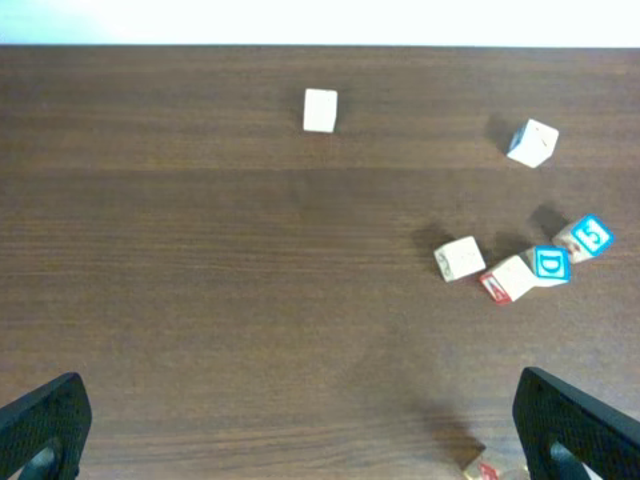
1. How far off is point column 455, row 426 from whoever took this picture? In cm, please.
About 37.9 cm.
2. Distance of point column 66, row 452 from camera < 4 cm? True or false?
False.
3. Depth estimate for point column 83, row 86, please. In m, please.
About 0.445 m.
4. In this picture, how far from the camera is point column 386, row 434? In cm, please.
About 37.4 cm.
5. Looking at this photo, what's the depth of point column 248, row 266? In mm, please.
About 404 mm.
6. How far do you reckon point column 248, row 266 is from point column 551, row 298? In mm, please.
About 288 mm.
